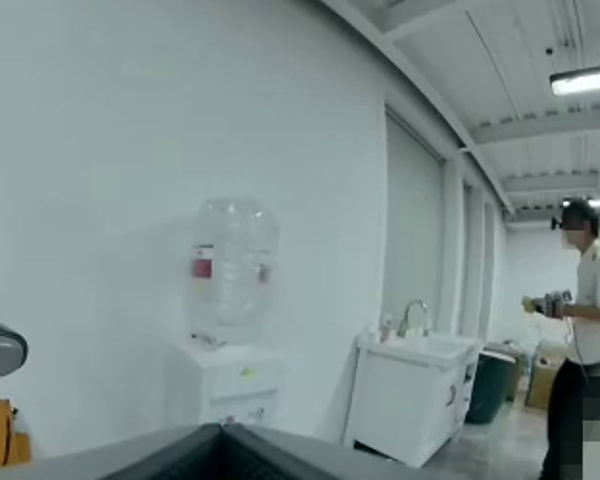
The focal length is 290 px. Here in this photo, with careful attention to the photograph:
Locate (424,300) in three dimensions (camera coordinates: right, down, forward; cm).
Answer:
(118.2, 53.8, 272.3)

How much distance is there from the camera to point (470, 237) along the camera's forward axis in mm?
3672

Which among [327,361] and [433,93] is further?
[433,93]

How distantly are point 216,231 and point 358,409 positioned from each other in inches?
54.31

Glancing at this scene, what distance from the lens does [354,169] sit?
1.693 metres

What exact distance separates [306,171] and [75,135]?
3.237 ft

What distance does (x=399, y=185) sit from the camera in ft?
8.049

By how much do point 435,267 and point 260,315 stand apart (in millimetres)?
2556

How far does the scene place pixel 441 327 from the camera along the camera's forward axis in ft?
9.827

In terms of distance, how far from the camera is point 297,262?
132.2cm

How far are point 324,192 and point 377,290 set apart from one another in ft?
2.395

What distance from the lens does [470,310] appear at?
11.336 ft

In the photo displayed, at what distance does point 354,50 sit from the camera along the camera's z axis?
1.874 metres

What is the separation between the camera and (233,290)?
81.1 centimetres

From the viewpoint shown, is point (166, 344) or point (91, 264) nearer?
point (91, 264)

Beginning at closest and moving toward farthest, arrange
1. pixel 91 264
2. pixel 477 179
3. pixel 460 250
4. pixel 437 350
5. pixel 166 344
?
1. pixel 91 264
2. pixel 166 344
3. pixel 437 350
4. pixel 460 250
5. pixel 477 179

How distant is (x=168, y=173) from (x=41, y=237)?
1.525ft

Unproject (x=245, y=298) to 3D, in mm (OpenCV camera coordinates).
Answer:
(-157, 172, 829)

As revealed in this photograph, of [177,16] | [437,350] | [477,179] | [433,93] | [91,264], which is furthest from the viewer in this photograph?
[477,179]

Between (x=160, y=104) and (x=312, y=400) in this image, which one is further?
(x=312, y=400)

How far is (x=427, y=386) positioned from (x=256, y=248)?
3.770 feet

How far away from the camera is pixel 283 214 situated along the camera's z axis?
1.279m

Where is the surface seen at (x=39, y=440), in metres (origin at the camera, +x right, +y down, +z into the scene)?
(-0.775, 0.619, 0.520)
